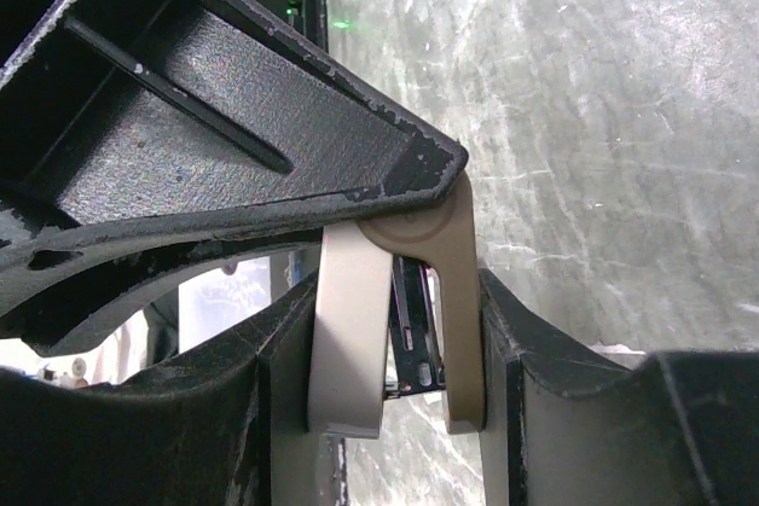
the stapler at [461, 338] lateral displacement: Right: 1.3 centimetres.
